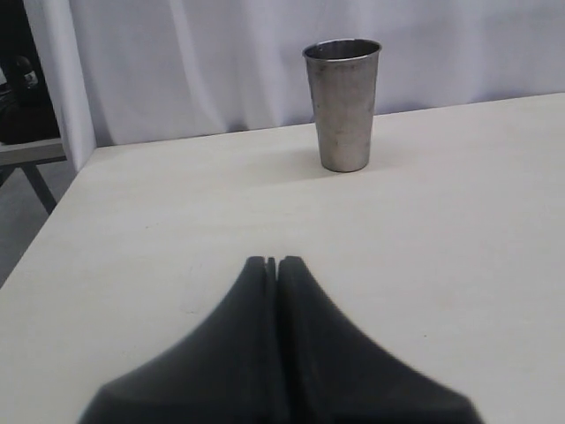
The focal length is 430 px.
Length of the steel cup?
a) 0.355 metres b) 0.237 metres c) 0.531 metres d) 0.158 metres
Answer:
d
The steel cup — how wide is it in reality?
a) 0.240 metres b) 0.073 metres c) 0.132 metres d) 0.435 metres
Answer:
b
What is the direct line distance between the steel cup seen at (x=343, y=101) and the dark stand seen at (x=26, y=150)?
a) 0.600 metres b) 0.302 metres
Answer:
a
